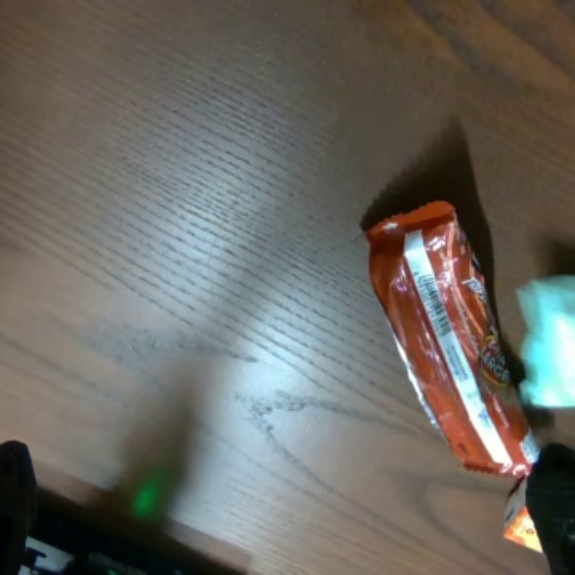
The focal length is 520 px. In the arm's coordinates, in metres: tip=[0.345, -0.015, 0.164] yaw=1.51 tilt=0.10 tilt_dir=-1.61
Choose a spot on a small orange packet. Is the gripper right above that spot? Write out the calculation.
Small orange packet: at (425, 269)
Going straight down, the gripper lands at: (315, 198)
Error right in the image ~ 0.051 m
Error up in the image ~ -0.022 m
Image right, in the arm's axes = (cos(yaw), sin(yaw)) = (cos(1.51), sin(1.51)) = (0.061, 0.998)
Image up, in the arm's axes = (-sin(yaw), cos(yaw)) = (-0.998, 0.061)
Move = error right * image right + error up * image up = 0.051 * (0.061, 0.998) + (-0.022) * (-0.998, 0.061) = (0.025, 0.050) m
New position = tip + move = (0.345, -0.015) + (0.025, 0.050) = (0.370, 0.035) m
Distance to move = sqrt(0.025**2 + 0.050**2) = 0.056 m
Lined up (within 0.02 m)? 0.056 >= 0.02, so no
